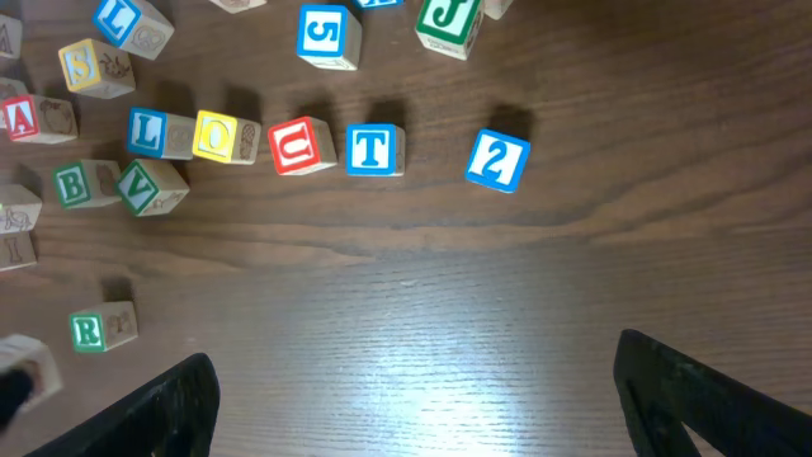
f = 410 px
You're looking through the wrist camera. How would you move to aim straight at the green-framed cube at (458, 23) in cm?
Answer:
3.0 to the right / 7.9 up
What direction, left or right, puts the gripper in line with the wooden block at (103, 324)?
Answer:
left
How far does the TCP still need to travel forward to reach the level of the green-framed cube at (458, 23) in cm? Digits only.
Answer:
18.2
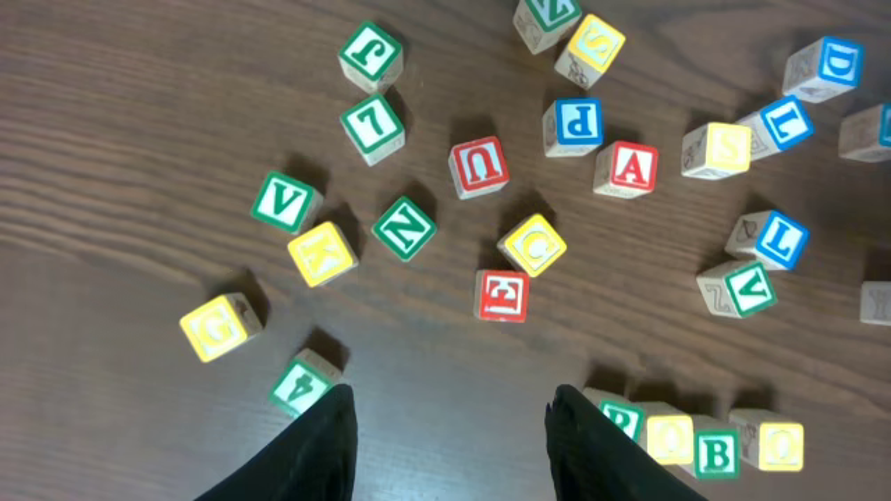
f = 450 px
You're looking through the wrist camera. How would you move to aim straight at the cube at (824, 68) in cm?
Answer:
25.3 to the right / 5.0 up
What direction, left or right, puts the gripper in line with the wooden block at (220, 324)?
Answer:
left
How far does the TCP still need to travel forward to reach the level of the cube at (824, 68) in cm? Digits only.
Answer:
25.5
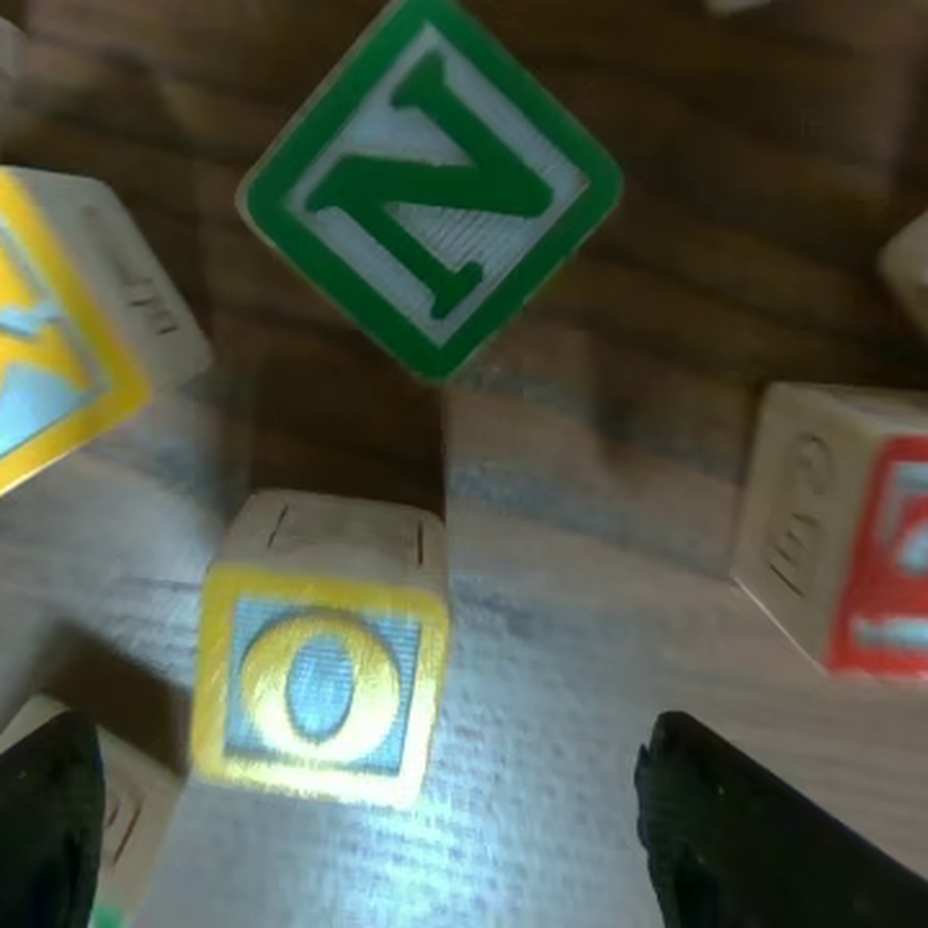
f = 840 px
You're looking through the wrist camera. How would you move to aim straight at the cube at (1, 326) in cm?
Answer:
3.9 to the left / 4.5 up
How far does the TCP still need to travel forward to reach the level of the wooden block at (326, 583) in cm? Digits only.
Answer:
1.2
